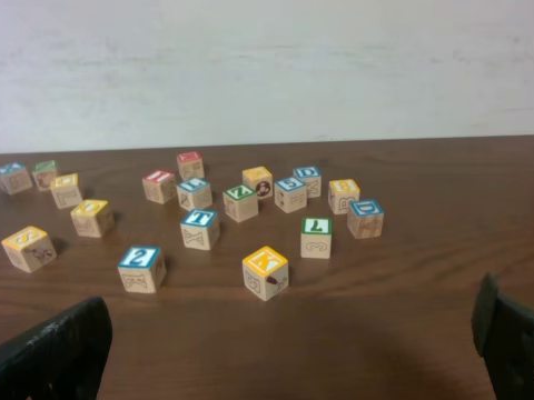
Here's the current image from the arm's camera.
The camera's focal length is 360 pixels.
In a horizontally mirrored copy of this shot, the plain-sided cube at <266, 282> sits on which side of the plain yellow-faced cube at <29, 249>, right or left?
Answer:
left
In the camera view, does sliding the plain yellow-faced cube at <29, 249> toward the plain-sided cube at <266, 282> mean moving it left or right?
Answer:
right
